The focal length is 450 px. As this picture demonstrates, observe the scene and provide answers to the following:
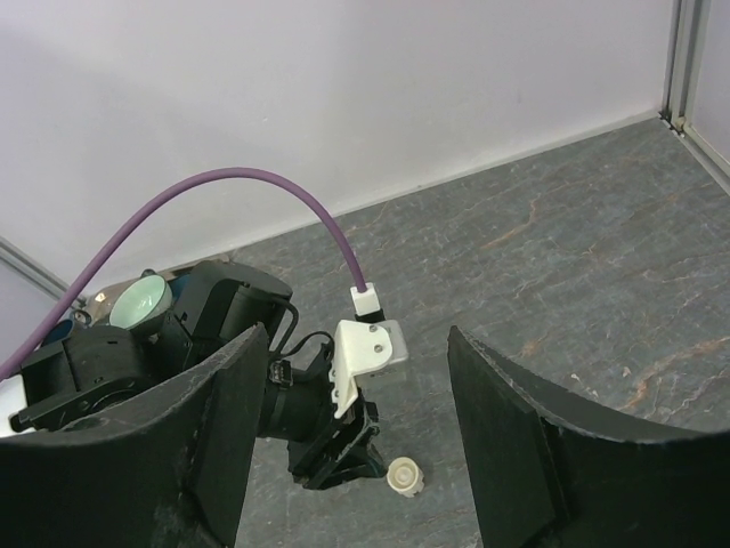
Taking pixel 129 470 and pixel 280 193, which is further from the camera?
pixel 280 193

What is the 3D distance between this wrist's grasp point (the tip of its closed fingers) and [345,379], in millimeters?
182

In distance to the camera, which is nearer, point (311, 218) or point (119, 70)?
point (119, 70)

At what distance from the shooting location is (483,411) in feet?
0.352

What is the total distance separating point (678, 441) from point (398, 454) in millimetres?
472

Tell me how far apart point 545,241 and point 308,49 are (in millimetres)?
413

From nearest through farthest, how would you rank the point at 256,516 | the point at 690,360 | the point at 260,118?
the point at 690,360
the point at 256,516
the point at 260,118

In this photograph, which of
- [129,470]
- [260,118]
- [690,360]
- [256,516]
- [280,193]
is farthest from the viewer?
[280,193]

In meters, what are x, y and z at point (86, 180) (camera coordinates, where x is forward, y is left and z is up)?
(0.768, 0.481, 0.164)

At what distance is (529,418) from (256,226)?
2.659ft

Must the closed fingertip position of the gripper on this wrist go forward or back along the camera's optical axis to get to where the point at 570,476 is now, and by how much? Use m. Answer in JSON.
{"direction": "back", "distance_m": 0.086}

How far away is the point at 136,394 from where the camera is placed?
10.51 inches

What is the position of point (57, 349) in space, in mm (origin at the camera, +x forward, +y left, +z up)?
(277, 192, -47)

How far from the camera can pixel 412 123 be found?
694 mm

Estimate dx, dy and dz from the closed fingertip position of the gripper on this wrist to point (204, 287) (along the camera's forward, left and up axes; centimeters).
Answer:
(14.4, 10.2, 1.3)

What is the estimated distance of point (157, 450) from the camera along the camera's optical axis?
2.70 inches

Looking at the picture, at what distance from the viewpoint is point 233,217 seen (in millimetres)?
830

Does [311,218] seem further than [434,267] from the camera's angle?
Yes

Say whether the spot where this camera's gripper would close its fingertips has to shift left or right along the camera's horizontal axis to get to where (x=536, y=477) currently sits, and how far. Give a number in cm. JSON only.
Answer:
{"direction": "right", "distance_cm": 3.1}

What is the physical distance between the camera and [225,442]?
10.2 centimetres

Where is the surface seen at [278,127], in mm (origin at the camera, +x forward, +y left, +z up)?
(697, 132, 232)

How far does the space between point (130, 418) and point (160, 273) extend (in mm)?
894

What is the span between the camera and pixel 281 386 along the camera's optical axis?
0.338 m

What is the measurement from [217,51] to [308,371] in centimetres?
48.1

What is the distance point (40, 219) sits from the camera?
2.724ft

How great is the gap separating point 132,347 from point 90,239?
2.302 feet

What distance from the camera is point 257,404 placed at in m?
0.132
